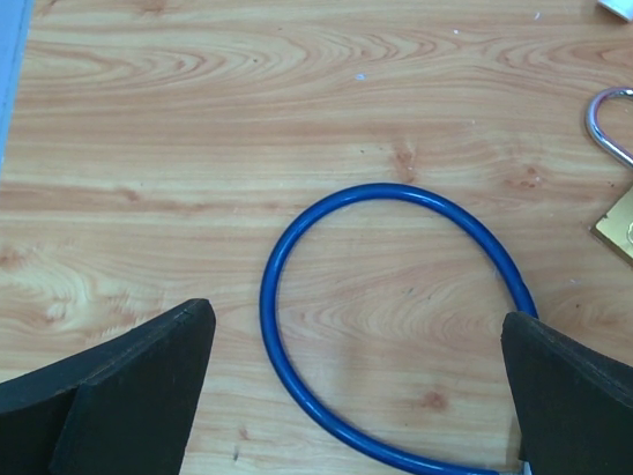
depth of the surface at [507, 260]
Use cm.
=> ~32.7 centimeters
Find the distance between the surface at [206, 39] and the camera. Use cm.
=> ~42.1 centimeters
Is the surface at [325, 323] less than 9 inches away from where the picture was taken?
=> nope
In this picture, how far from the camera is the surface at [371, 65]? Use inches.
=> ~15.4 inches
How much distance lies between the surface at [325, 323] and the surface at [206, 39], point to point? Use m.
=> ~0.252 meters
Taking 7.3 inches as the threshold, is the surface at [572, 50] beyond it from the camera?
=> yep
